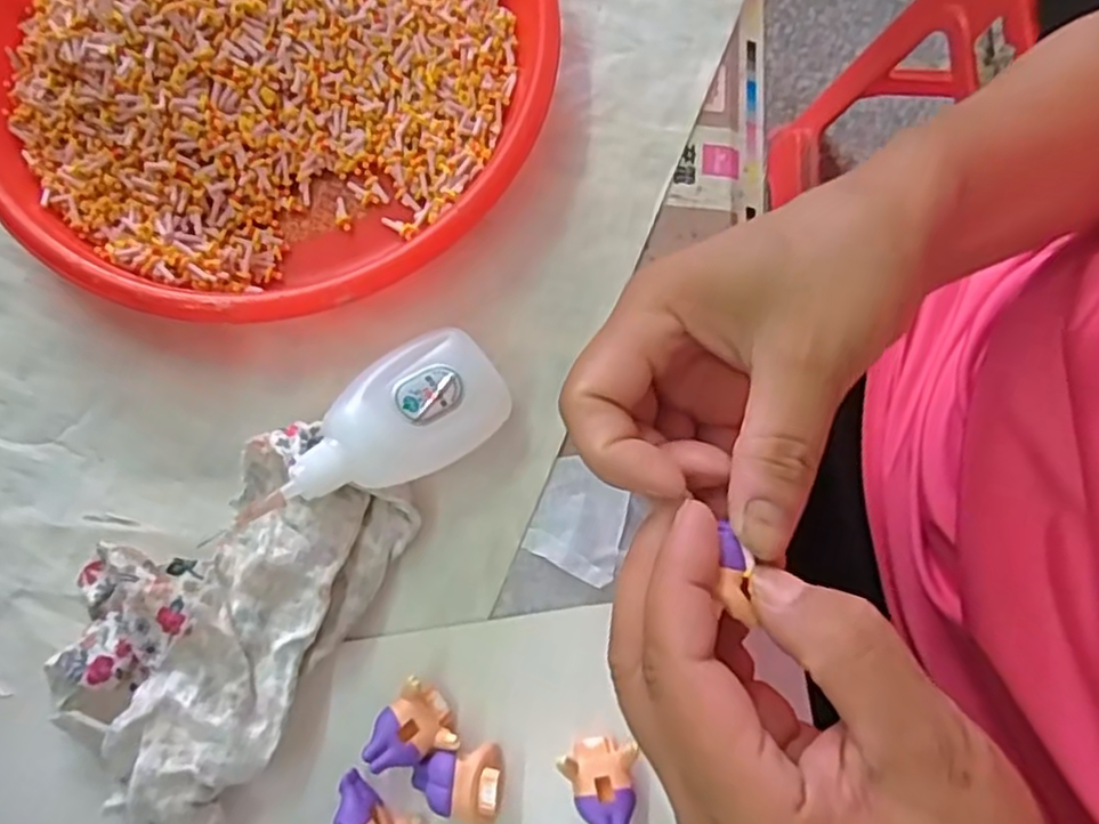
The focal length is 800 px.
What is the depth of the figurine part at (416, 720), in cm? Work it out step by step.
Edge pixels: (361, 755), (454, 719)
Actual size ≈ 3.4 cm
Size in pixels = √((454 − 361)² + (755 − 719)²) = 100 px
Depth = focal length × actual size / size in pixels = 800 × 3.4 / 100 = 27.2 cm
